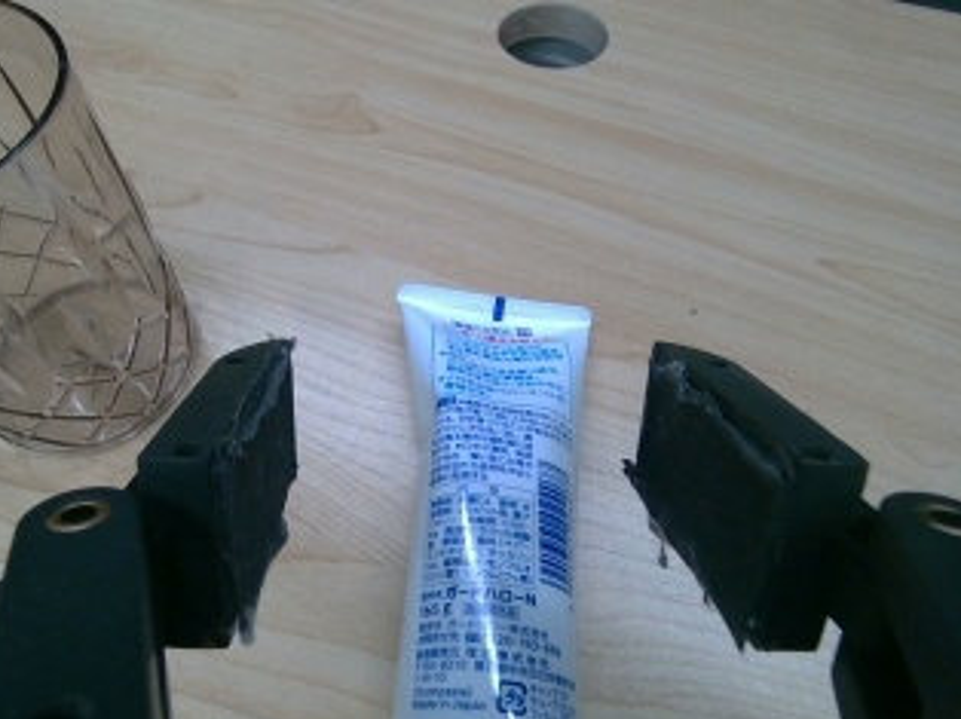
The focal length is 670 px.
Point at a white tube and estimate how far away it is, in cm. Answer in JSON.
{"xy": [494, 347], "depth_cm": 20.0}
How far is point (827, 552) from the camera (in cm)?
7.1
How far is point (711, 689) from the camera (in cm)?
16.4
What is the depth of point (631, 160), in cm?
25.9
